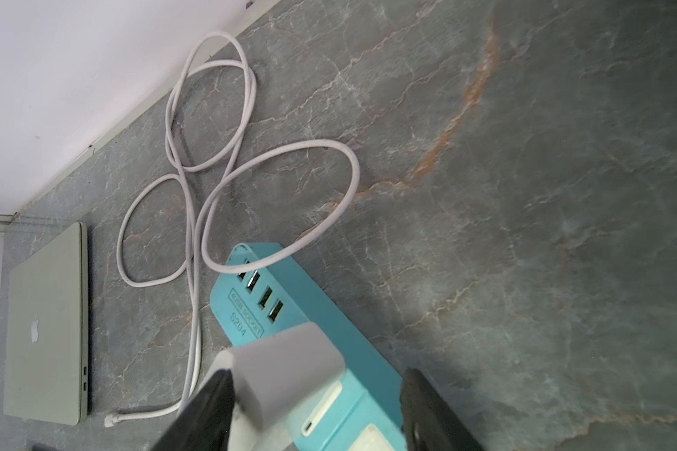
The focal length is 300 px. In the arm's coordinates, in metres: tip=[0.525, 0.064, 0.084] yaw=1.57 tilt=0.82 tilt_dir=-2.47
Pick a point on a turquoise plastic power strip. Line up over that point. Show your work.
Turquoise plastic power strip: at (263, 301)
Spot straight below the gripper: (390, 345)
Offset right in the picture ~ -0.058 m
Offset up in the picture ~ 0.019 m
Picture right, in the arm's axes = (cos(yaw), sin(yaw)) = (cos(1.57), sin(1.57)) = (0.001, 1.000)
Picture up, in the arm's axes = (-sin(yaw), cos(yaw)) = (-1.000, 0.001)
Move = offset right * picture right + offset up * picture up = -0.058 * (0.001, 1.000) + 0.019 * (-1.000, 0.001) = (-0.019, -0.058) m
Target = tip + move = (0.525, 0.064) + (-0.019, -0.058) = (0.506, 0.006) m
Distance to move = sqrt((-0.019)**2 + (-0.058)**2) = 0.061 m
Already lined up (within 0.02 m)? 0.061 >= 0.02, so no
